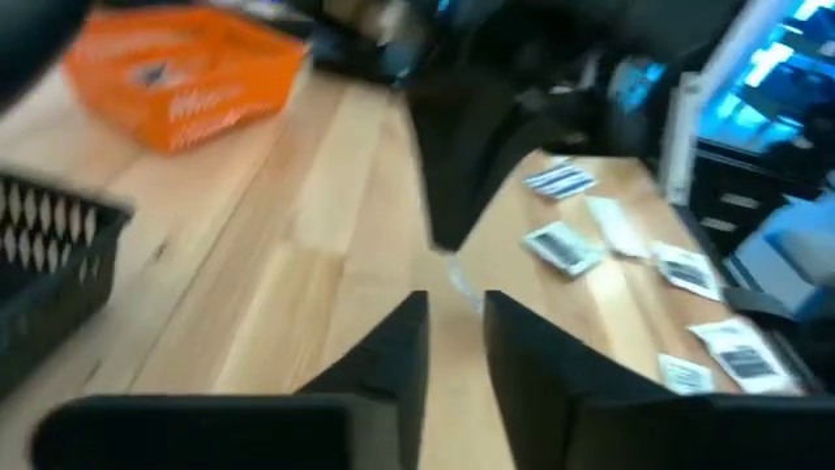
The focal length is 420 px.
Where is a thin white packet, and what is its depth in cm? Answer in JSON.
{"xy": [555, 242], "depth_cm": 35.2}
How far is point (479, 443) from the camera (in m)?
0.209
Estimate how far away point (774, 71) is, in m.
3.687
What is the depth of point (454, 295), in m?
0.280
